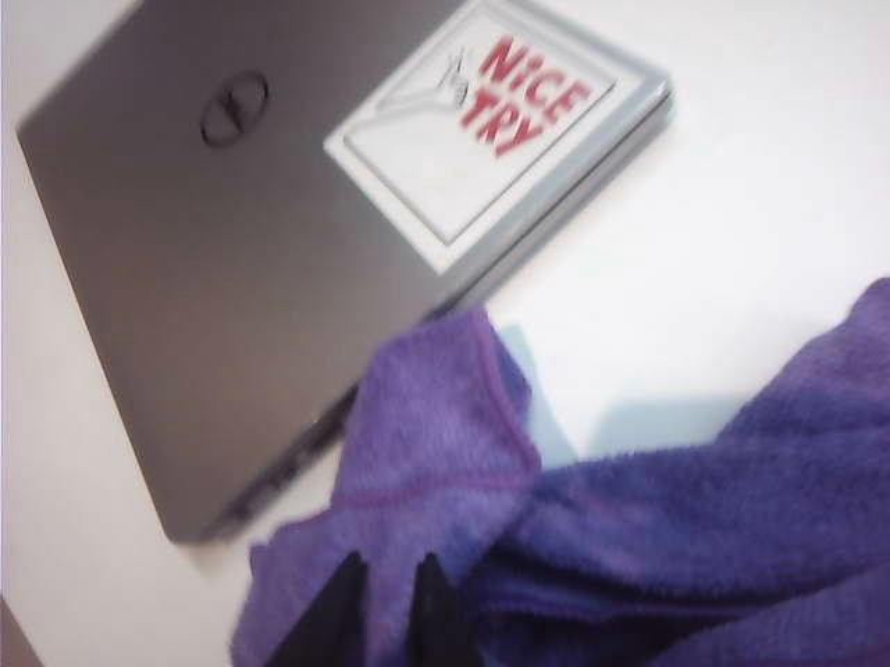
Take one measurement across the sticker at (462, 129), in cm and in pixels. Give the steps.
True span ≈ 8.8 cm
Edges: (380, 209), (561, 35)
Apparent span = √((561 - 380)² + (209 - 35)²) = 251 px
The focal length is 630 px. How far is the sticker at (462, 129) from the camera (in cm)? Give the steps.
Distance from the camera = focal length · true span / apparent span = 630 · 8.8 / 251 = 22.1 cm
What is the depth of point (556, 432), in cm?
19.3
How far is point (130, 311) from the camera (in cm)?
27.3
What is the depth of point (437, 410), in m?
0.174
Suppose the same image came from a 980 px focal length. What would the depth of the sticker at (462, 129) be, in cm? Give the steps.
Distance from the camera = focal length · true span / apparent span = 980 · 8.8 / 251 = 34.4 cm
